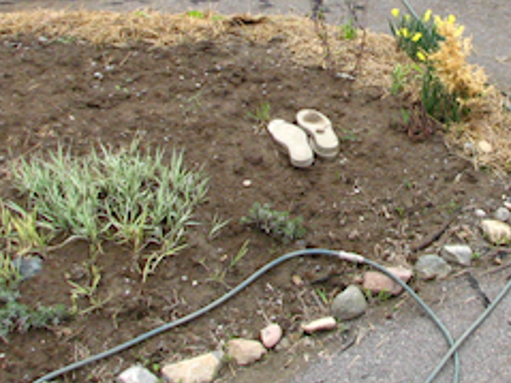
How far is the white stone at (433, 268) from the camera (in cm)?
428.1
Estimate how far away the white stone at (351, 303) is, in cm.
405.1
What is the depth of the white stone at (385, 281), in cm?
418.0
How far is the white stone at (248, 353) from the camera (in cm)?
379.5
